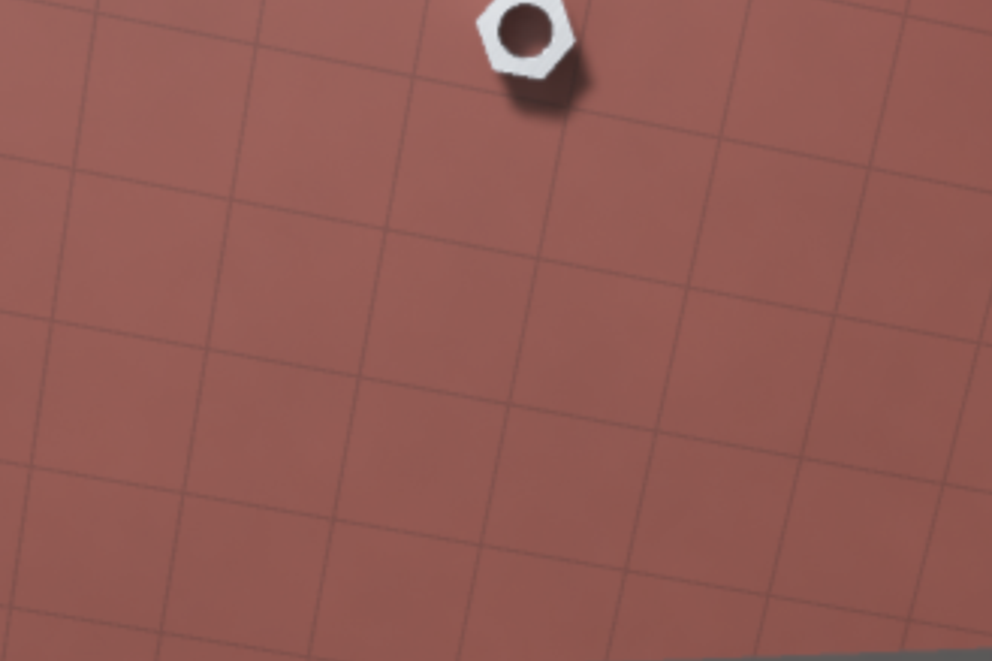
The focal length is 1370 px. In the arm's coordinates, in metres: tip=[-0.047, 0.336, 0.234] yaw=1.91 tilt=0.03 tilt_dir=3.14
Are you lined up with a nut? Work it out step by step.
Nut: pixel (502, 52)
Spot straight below the gripper: (497, 238)
Gap right in the picture ≈ 0.002 m
Gap up in the picture ≈ 0.036 m
Picture right, in the arm's axes = (cos(yaw), sin(yaw)) = (cos(1.91), sin(1.91)) = (-0.333, 0.943)
Picture up, in the arm's axes = (-sin(yaw), cos(yaw)) = (-0.943, -0.333)
Move = gap right · picture right + gap up · picture up = 0.002 · (-0.333, 0.943) + 0.036 · (-0.943, -0.333) = (-0.035, -0.010) m
Target = tip + move = (-0.047, 0.336) + (-0.035, -0.010) = (-0.082, 0.326) m
Length of the move = √((-0.035)² + (-0.010)²) = 0.036 m
Lined up (within 0.02 m)? 0.036 ≥ 0.02, so no
